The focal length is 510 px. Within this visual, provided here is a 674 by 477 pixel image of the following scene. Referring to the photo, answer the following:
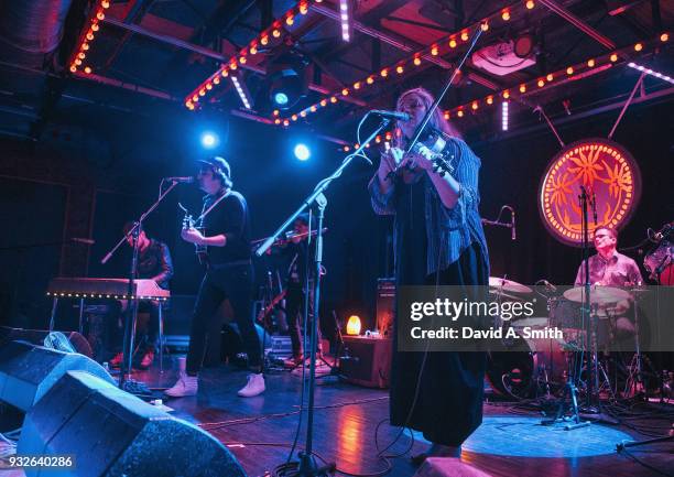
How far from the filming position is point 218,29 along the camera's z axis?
6391 millimetres

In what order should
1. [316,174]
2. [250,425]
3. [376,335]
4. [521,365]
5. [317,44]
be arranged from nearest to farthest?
[250,425], [521,365], [376,335], [317,44], [316,174]

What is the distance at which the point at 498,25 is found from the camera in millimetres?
5422

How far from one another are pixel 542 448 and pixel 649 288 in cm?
337

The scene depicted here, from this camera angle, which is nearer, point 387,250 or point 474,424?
point 474,424

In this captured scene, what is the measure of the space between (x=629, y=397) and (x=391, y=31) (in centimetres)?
515

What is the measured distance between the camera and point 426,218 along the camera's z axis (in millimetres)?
2396

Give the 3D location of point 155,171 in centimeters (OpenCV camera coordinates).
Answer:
(-361, -134, 1016)

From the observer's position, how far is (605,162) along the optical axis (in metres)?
6.92

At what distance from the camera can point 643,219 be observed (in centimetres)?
647

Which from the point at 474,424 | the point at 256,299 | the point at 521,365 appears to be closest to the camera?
the point at 474,424

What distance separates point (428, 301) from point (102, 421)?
1450mm

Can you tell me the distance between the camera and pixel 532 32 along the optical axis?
18.4 ft

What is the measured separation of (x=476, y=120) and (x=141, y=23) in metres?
5.18

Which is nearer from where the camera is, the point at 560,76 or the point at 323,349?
the point at 560,76

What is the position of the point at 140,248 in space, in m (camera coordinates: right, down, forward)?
(-2.83, 0.14, 7.34)

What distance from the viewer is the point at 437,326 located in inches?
90.1

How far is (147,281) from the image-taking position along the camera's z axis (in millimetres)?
5074

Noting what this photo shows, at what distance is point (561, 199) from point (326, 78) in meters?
4.34

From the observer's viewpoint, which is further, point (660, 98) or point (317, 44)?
point (317, 44)

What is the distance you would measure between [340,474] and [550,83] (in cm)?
564

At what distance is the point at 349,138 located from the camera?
32.7ft

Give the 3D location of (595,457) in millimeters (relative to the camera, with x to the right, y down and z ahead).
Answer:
(1557, 1322, 3074)
